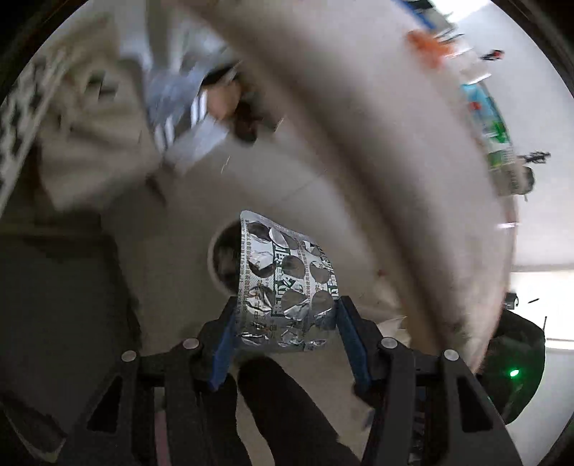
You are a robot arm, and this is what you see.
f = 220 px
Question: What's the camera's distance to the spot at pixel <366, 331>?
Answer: Roughly 3.5 in.

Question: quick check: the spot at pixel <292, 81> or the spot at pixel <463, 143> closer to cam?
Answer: The spot at pixel <292, 81>.

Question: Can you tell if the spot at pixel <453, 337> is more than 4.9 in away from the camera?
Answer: Yes.

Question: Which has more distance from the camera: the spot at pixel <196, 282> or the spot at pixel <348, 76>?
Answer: The spot at pixel <196, 282>.

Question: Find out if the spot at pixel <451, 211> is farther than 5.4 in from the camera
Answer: Yes.

